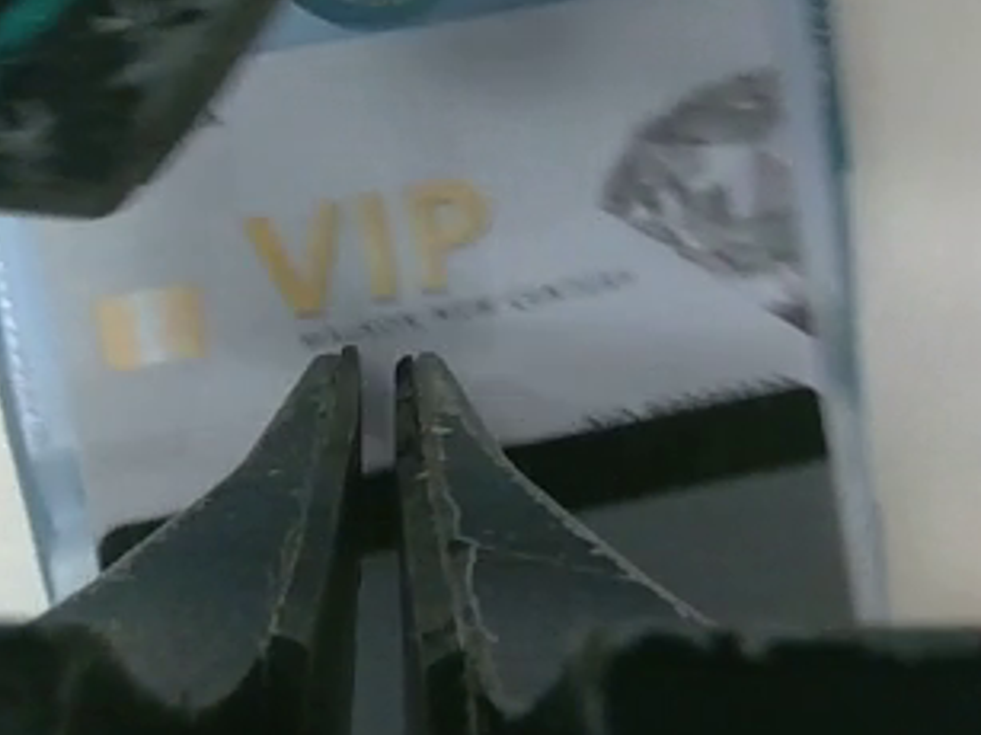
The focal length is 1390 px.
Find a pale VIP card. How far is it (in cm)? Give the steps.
Position in the image: (484, 186)
Endpoints: (45, 322), (811, 161)
Size in pixels = √((811 − 45)² + (322 − 161)²) = 783 px
Physical size ≈ 8.8 cm
Depth = focal length × physical size ÷ size in pixels = 1390 × 8.8 ÷ 783 = 15.6 cm
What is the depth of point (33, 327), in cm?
15.0
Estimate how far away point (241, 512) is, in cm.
9.7
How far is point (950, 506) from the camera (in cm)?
17.8
